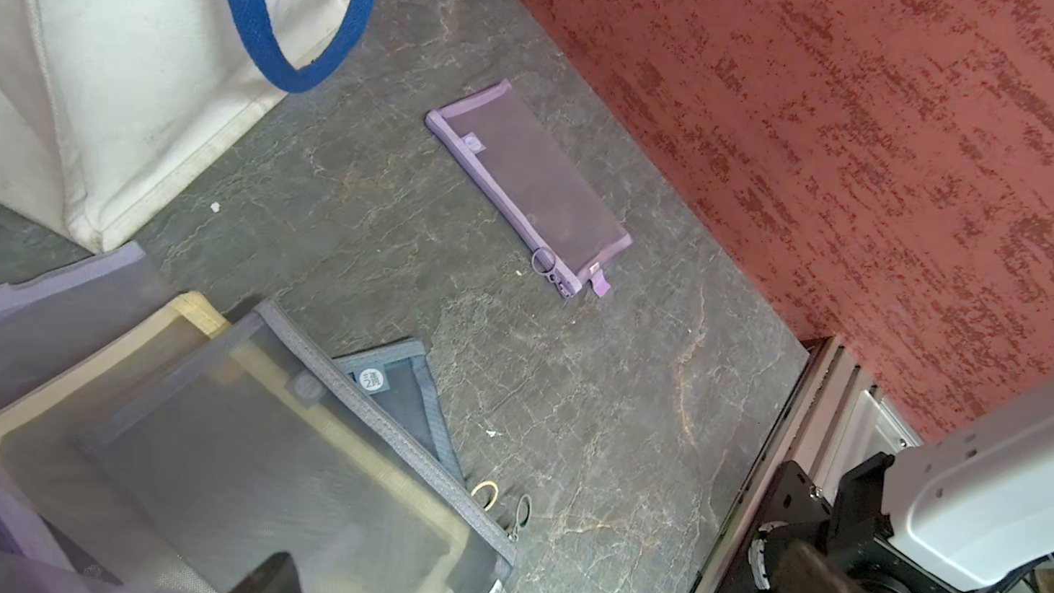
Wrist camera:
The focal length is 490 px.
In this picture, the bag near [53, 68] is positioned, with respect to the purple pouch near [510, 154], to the left.
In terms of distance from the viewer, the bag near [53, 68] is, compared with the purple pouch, closer.
